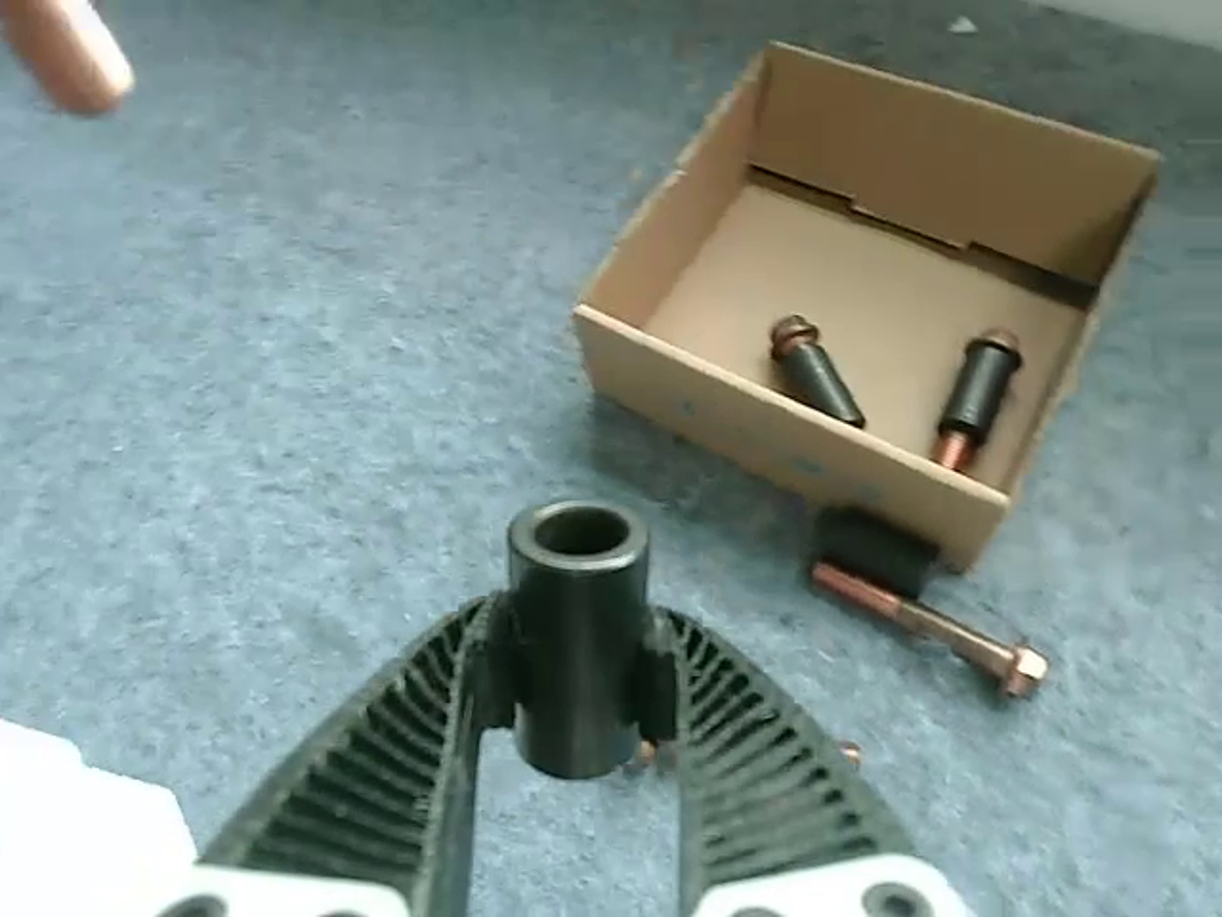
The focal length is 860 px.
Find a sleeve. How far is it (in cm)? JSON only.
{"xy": [575, 631], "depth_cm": 10.6}
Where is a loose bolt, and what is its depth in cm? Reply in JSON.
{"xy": [927, 627], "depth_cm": 26.9}
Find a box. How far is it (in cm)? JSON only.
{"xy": [764, 411], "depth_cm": 27.2}
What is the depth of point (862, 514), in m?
0.288
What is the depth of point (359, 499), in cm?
32.5
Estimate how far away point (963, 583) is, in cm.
28.5
